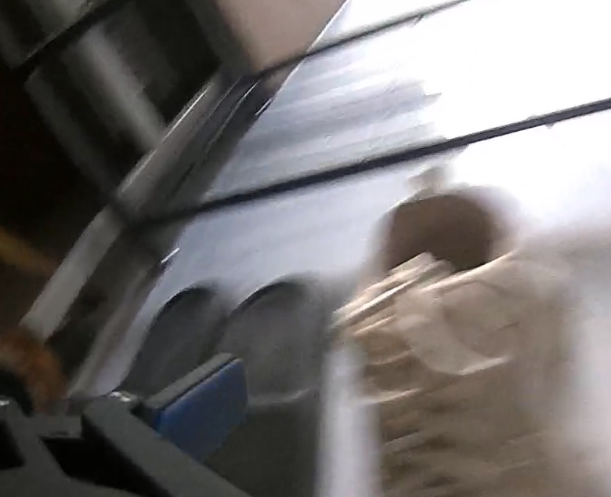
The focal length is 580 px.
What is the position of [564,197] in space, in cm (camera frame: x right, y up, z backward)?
(18.0, 3.6, -38.0)

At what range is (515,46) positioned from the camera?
22.81 inches

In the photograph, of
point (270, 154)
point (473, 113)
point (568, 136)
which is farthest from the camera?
point (270, 154)

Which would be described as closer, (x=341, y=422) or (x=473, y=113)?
(x=341, y=422)

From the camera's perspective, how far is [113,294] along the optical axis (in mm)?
632

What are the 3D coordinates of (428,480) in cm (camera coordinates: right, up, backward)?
(4.4, -9.1, -21.1)

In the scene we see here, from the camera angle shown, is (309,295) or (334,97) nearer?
(309,295)

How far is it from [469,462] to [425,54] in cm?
57.3

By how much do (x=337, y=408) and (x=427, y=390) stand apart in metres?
0.150

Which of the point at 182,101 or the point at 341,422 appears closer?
the point at 341,422

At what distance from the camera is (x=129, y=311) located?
586 millimetres

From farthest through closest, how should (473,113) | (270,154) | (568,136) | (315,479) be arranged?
(270,154), (473,113), (568,136), (315,479)

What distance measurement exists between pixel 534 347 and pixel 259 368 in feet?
0.712

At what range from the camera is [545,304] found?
0.216 metres

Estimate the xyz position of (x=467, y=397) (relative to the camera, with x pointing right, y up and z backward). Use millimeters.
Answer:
(59, -57, -210)

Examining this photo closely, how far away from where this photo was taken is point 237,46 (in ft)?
2.553

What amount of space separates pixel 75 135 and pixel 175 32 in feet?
0.861

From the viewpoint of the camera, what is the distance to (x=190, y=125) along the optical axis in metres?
0.721

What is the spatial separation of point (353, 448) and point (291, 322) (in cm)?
10.7

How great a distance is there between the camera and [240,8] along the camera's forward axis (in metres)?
0.798

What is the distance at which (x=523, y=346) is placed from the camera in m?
0.213

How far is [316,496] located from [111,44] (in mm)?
581

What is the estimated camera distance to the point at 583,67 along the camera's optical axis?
1.591 feet
